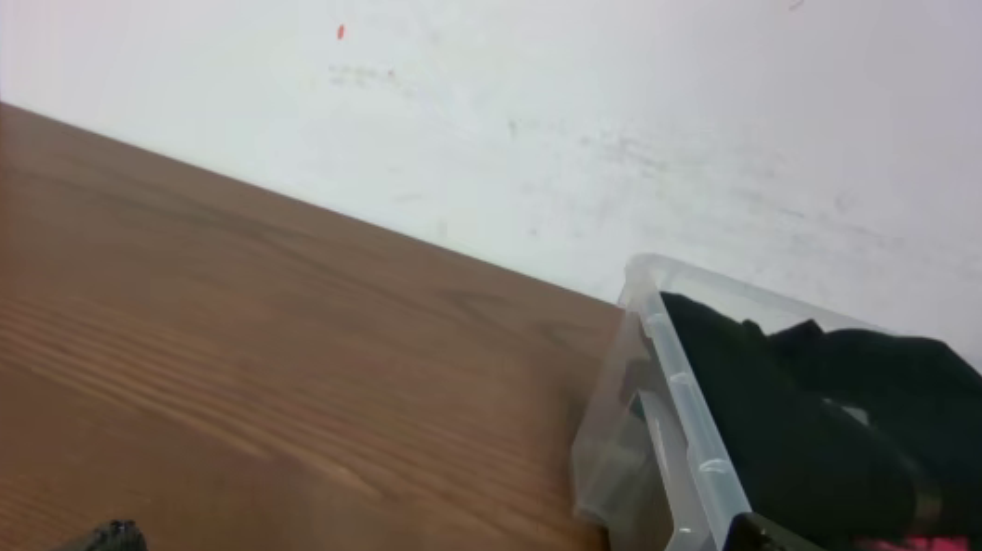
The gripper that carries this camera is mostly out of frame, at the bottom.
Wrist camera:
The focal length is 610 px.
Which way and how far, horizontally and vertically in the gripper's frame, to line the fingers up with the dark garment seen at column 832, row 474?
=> 15.3 cm to the right, 7.1 cm down
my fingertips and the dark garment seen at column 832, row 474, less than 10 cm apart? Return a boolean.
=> false
